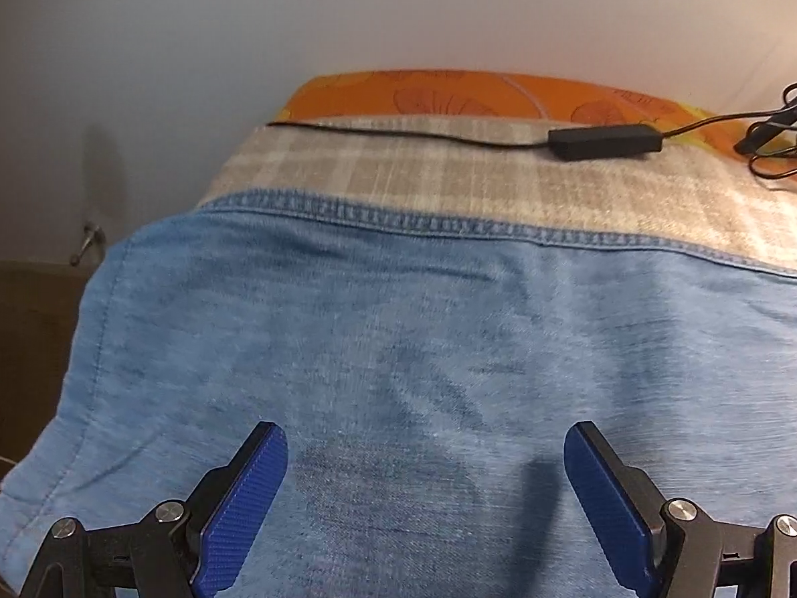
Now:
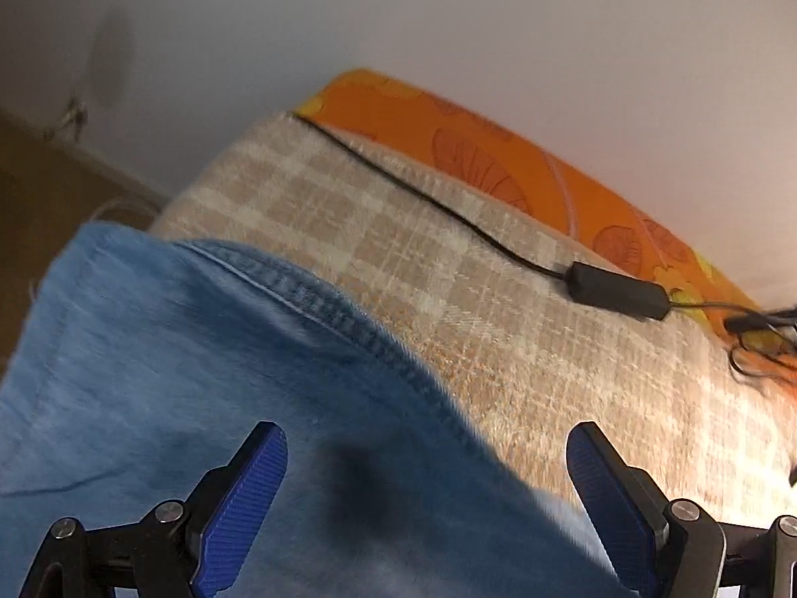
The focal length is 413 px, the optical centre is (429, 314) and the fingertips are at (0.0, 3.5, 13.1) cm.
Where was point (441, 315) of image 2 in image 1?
[439, 205]
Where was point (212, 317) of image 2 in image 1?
[237, 264]
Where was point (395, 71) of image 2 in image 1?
[345, 68]
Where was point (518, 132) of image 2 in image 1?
[468, 68]
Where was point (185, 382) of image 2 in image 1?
[220, 334]
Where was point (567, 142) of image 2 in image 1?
[514, 56]
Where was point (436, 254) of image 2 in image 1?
[419, 166]
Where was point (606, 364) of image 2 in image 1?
[619, 199]
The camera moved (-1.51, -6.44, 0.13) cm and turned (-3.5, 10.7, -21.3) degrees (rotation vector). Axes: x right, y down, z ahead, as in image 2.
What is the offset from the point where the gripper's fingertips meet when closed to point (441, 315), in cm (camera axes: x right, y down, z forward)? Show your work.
Same point in image 1: (439, 205)
Lens distortion: small
Corrected for the turn = (439, 205) rotated by (3.5, -10.7, 21.3) degrees = (407, 175)
Disparity in y = 175 - 315 = -140 px
Pixels from centre = 175 - 314 = -139 px
Depth = (focal length * move down - pixels from centre * move ahead) / disparity = (413 * (-6.44) - (-139) * 0.13) / (-140) = (-2659.72 - (-18.07)) / (-140) = -2641.65 / (-140) = 18.9 cm
Right of the camera = (x - centre x) * depth / focal length = (441 - 429) * 18.9 / 413 = 0.5 cm
Down from the camera = (y - centre y) * depth / focal length = (315 - 314) * 18.9 / 413 = 0.0 cm
From the fingertips = (right, down, depth) - fingertips = (0.5, 0.0, 18.9) - (0.0, 3.5, 13.1) = (0.5, -3.5, 5.8) cm
Between the fingers? no
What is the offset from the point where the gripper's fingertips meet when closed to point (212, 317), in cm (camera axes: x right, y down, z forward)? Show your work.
Same point in image 1: (237, 264)
Lens distortion: noticeable, but triangulation still works here
Corrected for the turn = (237, 264) rotated by (3.5, -10.7, 21.3) degrees = (173, 141)
Disparity in y = 141 - 317 = -176 px
Pixels from centre = 141 - 314 = -173 px
Depth = (focal length * move down - pixels from centre * move ahead) / disparity = (413 * (-6.44) - (-173) * 0.13) / (-176) = (-2659.72 - (-22.49)) / (-176) = -2637.23 / (-176) = 15.0 cm
Right of the camera ~ -8.7 cm
Down from the camera ~ 0.1 cm
From the fingertips = (right, down, depth) - fingertips = (-8.7, 0.1, 15.0) - (0.0, 3.5, 13.1) = (-8.7, -3.4, 1.9) cm
Between the fingers? no
